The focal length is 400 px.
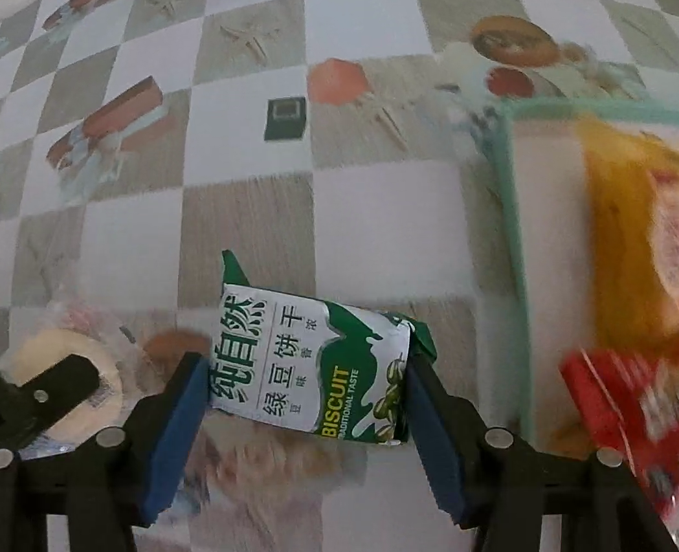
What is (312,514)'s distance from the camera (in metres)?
0.153

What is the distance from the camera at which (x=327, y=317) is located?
0.114 meters

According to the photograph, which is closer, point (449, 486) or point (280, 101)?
point (449, 486)

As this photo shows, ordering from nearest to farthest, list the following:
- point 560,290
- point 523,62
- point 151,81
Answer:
point 560,290 < point 523,62 < point 151,81

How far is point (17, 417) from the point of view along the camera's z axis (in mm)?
90

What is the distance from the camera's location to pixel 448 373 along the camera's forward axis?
0.513ft

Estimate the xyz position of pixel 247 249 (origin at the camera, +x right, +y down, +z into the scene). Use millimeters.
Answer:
(-41, -12, 175)

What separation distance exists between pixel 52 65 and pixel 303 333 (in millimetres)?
299

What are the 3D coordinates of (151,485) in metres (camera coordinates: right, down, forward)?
(-0.035, 0.041, 0.062)

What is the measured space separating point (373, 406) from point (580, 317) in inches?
4.14

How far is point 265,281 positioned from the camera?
171mm

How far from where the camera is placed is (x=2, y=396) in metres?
0.090

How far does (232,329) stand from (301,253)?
0.211ft

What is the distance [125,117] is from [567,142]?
0.240 metres

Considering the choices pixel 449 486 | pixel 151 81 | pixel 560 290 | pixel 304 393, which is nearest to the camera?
pixel 449 486

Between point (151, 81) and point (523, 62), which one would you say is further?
point (151, 81)

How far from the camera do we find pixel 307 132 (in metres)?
0.180

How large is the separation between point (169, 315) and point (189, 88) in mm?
126

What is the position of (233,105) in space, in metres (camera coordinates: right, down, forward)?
(-0.054, -0.088, 0.188)

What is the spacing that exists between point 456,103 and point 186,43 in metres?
0.164

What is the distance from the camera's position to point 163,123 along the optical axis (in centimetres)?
19.2

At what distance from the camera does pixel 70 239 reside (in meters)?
0.189

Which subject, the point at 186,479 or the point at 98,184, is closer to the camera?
the point at 186,479
